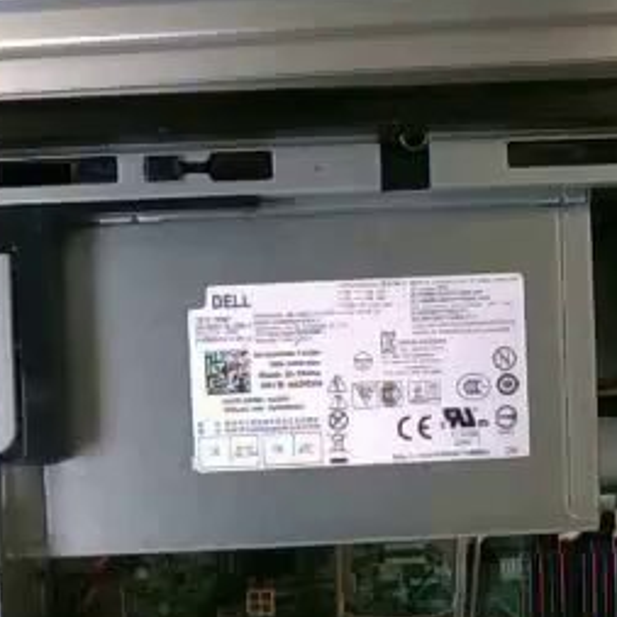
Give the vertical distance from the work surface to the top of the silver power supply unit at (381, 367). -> approximately 6.0 inches
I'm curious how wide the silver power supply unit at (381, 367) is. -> approximately 3.0 inches
